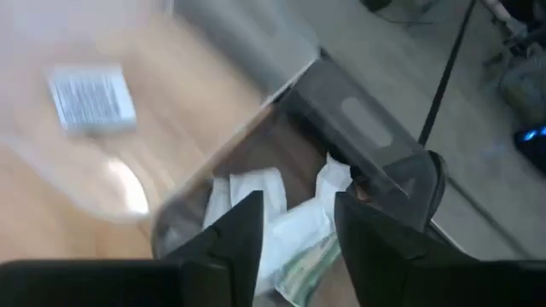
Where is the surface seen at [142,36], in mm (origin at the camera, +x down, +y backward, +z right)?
(-104, -241, -115)

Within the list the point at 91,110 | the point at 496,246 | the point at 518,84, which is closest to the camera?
the point at 91,110

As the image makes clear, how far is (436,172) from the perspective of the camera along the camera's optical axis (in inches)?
10.06

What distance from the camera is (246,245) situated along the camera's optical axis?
0.239ft

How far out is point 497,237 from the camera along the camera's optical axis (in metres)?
1.86

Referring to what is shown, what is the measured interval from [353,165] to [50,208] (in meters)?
0.24

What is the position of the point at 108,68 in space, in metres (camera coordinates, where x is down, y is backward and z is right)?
(-0.067, -0.215, -0.129)

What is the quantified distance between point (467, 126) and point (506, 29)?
2.11 metres

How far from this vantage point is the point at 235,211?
0.278 feet

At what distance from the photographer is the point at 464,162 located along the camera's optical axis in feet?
6.61

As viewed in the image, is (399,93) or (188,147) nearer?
(188,147)

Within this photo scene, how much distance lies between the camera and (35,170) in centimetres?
17.1

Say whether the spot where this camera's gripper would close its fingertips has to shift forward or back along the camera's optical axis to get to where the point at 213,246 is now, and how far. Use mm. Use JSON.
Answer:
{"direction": "back", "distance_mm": 46}

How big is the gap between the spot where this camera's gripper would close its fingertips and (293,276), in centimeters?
11.2

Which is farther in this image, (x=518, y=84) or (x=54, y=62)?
(x=518, y=84)

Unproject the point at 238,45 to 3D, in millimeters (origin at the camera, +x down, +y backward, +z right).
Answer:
(-102, -258, -32)

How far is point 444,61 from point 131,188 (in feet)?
9.84

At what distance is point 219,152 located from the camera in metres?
0.23

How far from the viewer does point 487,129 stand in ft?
7.84

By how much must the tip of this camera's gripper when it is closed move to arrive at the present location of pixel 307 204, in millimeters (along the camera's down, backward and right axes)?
(23, -124, 18)

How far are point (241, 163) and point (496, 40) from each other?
14.693 feet

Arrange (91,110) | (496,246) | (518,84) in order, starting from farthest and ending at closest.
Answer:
(518,84) → (496,246) → (91,110)

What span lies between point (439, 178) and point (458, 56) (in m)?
3.19

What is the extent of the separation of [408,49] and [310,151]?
8.103ft

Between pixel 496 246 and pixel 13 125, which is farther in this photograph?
pixel 496 246

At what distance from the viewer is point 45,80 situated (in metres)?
0.19

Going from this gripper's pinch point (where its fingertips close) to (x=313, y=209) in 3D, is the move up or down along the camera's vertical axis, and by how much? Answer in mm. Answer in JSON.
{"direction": "down", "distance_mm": 27}
